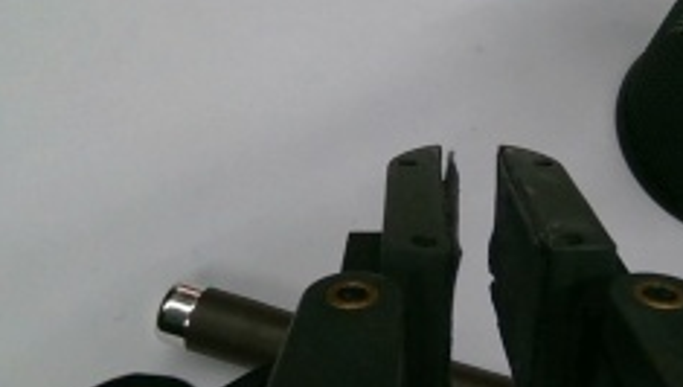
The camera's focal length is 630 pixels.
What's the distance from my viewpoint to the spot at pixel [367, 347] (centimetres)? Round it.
7 centimetres.

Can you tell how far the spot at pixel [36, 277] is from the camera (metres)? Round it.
0.21 metres.

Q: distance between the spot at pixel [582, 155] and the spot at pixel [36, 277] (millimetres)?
182 millimetres.

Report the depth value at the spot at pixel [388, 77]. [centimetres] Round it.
23 centimetres.

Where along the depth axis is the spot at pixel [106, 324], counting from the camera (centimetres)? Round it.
20 centimetres.

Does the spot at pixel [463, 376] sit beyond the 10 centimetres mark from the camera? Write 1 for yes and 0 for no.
1

